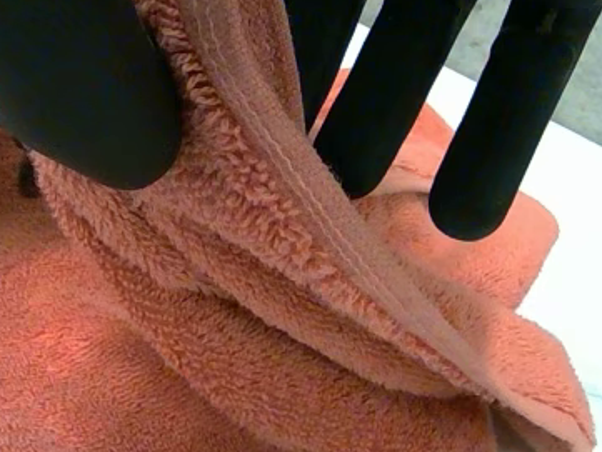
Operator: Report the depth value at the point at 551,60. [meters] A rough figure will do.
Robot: About 0.12 meters.
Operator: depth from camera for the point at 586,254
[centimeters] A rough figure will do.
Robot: About 44 centimeters.
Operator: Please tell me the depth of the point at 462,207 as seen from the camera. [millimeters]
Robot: About 128 millimeters.
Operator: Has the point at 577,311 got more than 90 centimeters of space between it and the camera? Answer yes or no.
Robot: No.
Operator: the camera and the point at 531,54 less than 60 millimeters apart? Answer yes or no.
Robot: No.
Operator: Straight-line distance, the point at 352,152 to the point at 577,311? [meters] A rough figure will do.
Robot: About 0.29 meters.
